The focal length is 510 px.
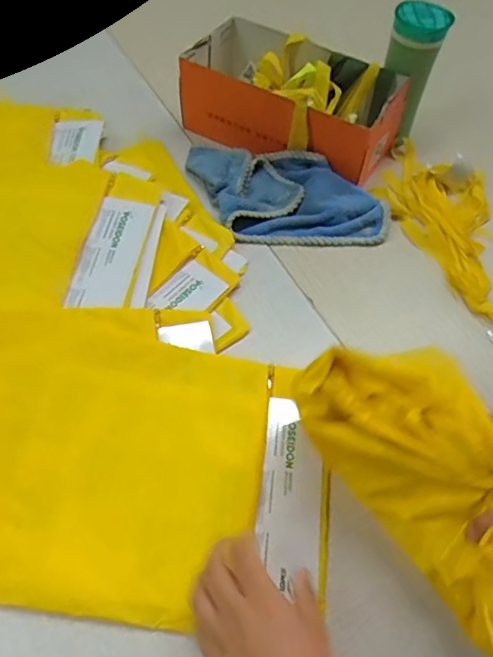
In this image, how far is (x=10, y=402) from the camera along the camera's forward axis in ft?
1.678

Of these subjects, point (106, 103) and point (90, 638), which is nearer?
point (90, 638)

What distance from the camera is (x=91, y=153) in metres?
0.736

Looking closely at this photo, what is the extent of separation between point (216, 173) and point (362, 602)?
555mm

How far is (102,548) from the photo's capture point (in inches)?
17.70

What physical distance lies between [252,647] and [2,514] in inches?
10.28

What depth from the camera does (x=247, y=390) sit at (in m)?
0.546

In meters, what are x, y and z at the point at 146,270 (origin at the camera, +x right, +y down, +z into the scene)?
(-0.122, -0.070, 0.618)

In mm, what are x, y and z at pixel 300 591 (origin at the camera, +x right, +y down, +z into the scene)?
(41, 199, 385)

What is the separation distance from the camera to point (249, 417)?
0.532 meters

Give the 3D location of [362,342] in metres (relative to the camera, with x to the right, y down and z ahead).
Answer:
(0.137, 0.017, 0.598)

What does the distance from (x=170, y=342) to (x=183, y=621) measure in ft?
0.900

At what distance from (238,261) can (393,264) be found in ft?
0.680

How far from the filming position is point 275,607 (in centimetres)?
35.6

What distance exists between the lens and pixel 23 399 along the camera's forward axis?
0.512 m

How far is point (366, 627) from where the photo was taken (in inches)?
17.34

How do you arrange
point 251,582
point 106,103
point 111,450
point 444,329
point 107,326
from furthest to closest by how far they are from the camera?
point 106,103
point 444,329
point 107,326
point 111,450
point 251,582

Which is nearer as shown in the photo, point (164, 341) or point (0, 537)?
point (0, 537)

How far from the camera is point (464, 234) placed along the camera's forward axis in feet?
2.253

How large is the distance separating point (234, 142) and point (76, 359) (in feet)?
1.425

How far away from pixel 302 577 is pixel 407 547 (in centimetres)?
8.9

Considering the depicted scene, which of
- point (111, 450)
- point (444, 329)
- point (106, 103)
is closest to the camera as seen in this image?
point (111, 450)
